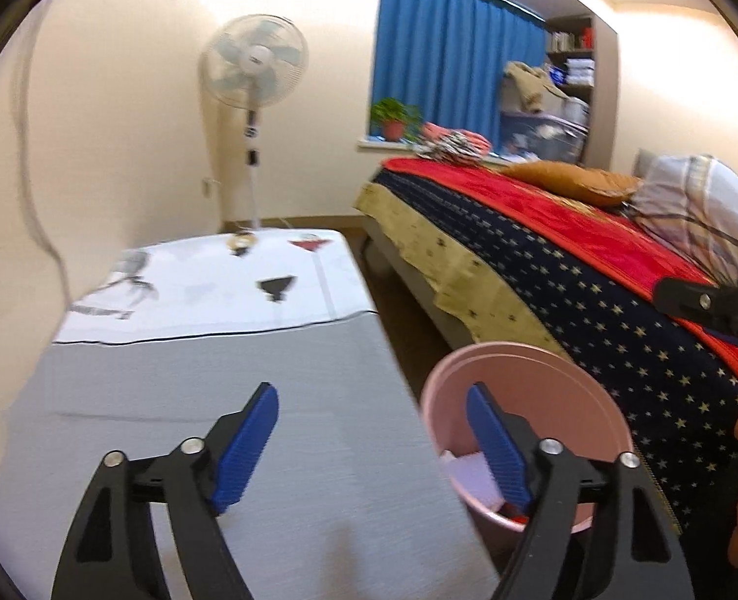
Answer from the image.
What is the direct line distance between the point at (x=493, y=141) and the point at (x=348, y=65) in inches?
60.7
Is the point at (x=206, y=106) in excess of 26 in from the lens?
Yes
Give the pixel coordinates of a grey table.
(x=285, y=389)
